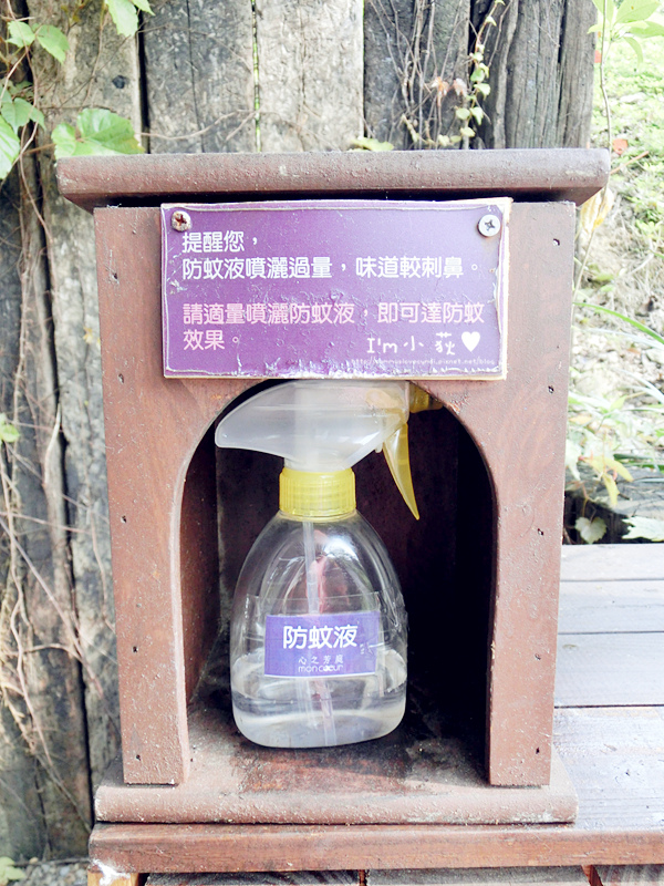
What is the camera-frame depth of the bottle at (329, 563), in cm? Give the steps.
Edges: (310, 380), (334, 746)
Physical size across the view ≈ 18.8 cm
Size in the image = sqrt((334 - 310)^2 + (746 - 380)^2) = 367 px
Focal length ≈ 720 px
Depth = focal length * physical size / size in the image = 720 * 18.8 / 367 = 36.9 cm
